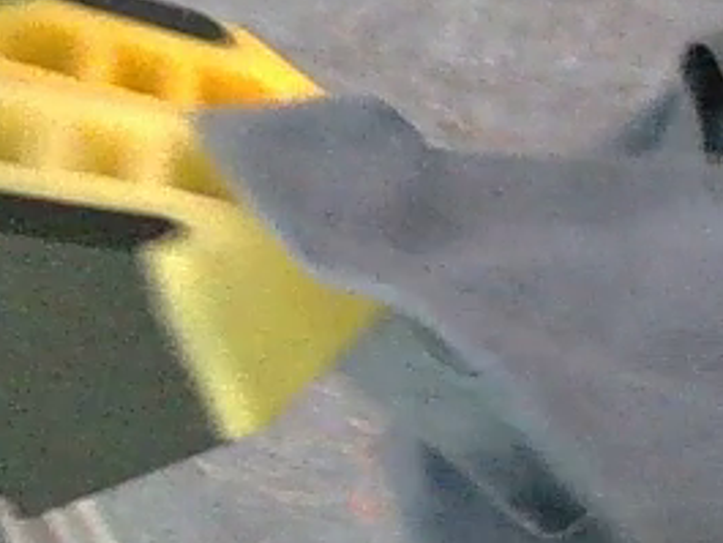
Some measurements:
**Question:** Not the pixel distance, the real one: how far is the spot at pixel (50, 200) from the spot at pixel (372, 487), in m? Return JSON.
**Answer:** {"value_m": 0.235}

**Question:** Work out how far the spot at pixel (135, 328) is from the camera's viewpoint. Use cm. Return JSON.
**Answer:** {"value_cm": 12.7}

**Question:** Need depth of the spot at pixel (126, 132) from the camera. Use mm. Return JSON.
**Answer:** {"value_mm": 133}

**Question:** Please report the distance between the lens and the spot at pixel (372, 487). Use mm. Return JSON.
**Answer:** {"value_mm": 342}

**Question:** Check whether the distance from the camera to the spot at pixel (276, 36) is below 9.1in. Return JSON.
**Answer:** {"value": false}

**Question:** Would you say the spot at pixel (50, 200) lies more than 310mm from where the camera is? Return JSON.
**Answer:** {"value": false}

